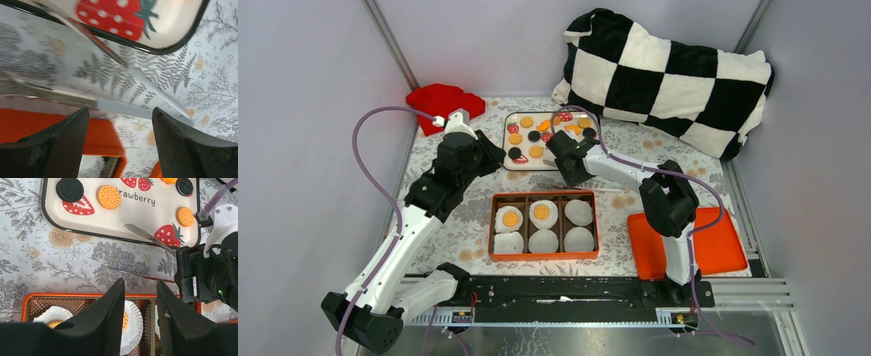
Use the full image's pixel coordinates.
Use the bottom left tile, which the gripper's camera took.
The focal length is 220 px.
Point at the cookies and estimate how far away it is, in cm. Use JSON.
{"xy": [109, 197], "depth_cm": 43.1}
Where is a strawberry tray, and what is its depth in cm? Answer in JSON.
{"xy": [151, 214], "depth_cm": 48.5}
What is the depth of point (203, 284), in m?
0.333
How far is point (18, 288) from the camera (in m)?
0.337
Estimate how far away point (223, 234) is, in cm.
29.7
